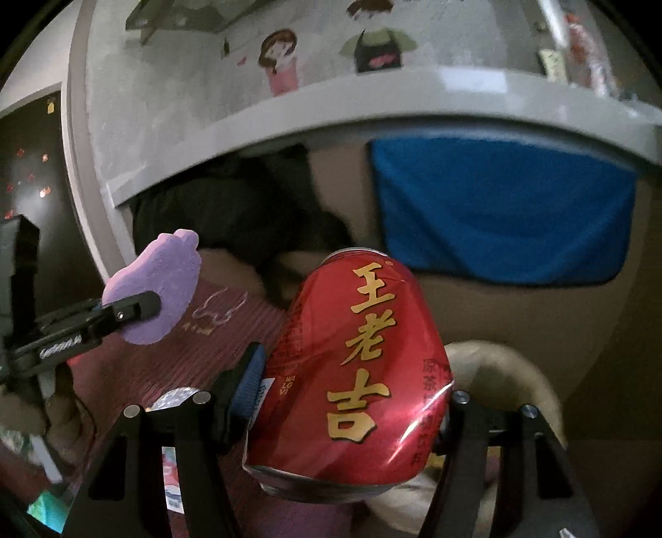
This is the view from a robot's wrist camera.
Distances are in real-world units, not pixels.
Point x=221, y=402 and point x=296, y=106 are 314 millimeters apart.
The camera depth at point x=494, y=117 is 187 millimeters.
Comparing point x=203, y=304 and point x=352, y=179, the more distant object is point x=203, y=304.
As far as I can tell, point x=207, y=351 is 379 millimeters from the camera.
